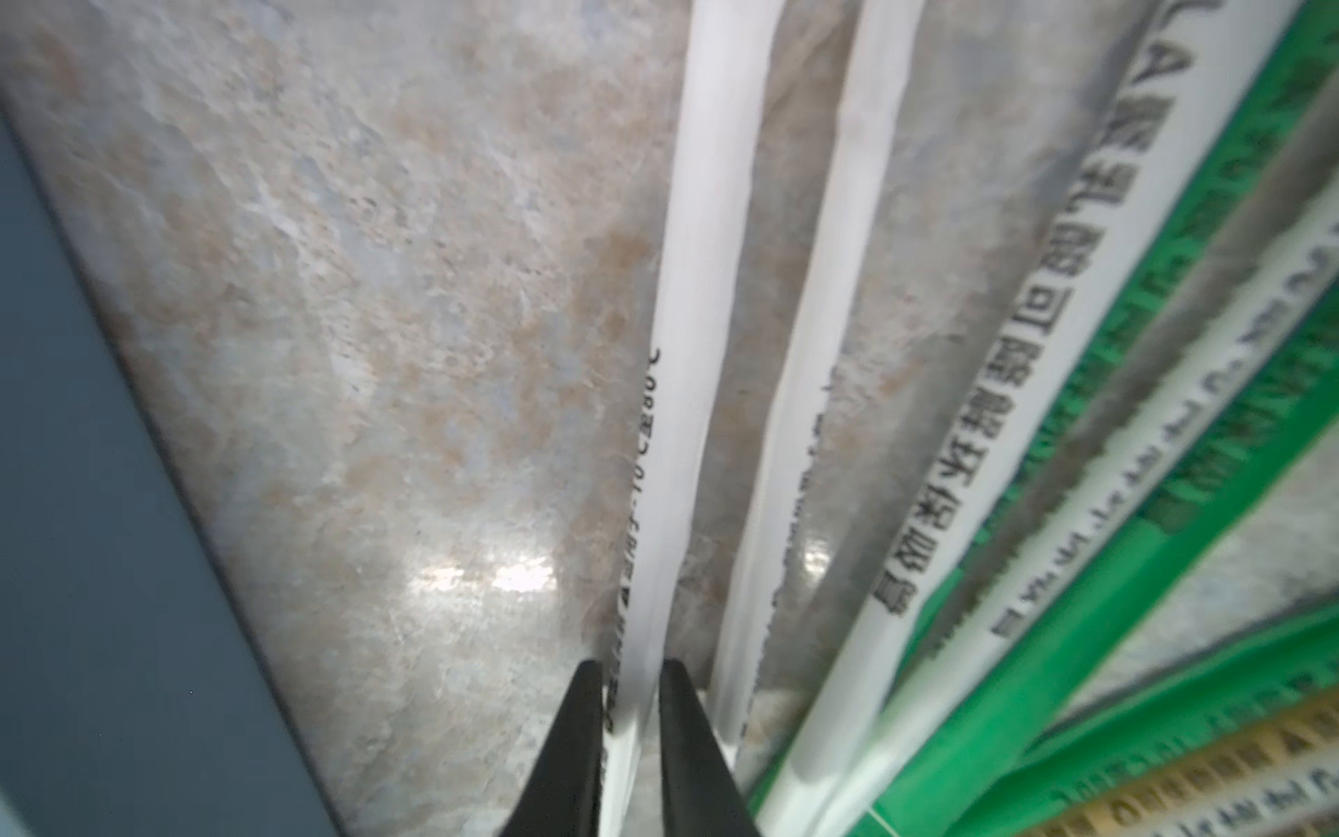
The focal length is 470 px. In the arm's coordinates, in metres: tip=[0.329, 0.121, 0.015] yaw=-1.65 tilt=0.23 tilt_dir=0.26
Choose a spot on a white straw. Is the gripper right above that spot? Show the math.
White straw: at (886, 30)
Spot straight below the gripper: (652, 686)
Error right in the picture: about 0.031 m
Error up in the picture: about 0.105 m
Picture right, in the arm's axes = (cos(yaw), sin(yaw)) = (cos(-1.65), sin(-1.65)) = (-0.079, -0.997)
Picture up, in the arm's axes = (-sin(yaw), cos(yaw)) = (0.997, -0.079)
Move = error right * picture right + error up * picture up = 0.031 * (-0.079, -0.997) + 0.105 * (0.997, -0.079) = (0.102, -0.039) m
Target = tip + move = (0.329, 0.121) + (0.102, -0.039) = (0.431, 0.082) m
Distance to move = sqrt(0.102^2 + (-0.039)^2) = 0.109 m
Lined up (within 0.02 m)? 0.109 >= 0.02, so no
